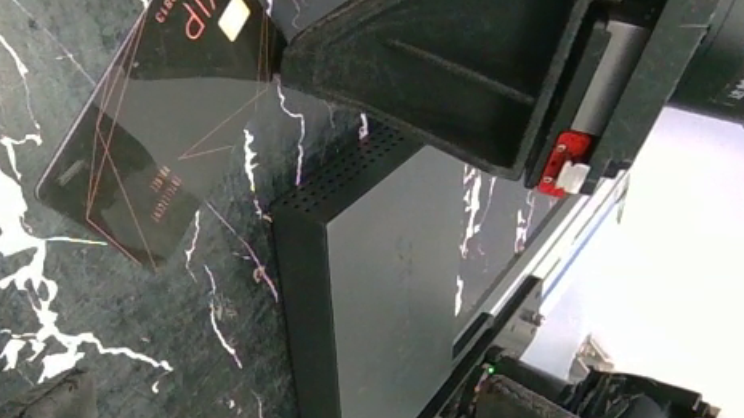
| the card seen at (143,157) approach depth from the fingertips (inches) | 3 |
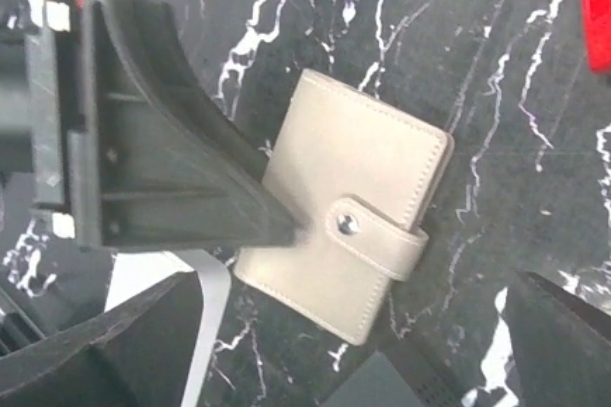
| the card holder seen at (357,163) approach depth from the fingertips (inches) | 4 |
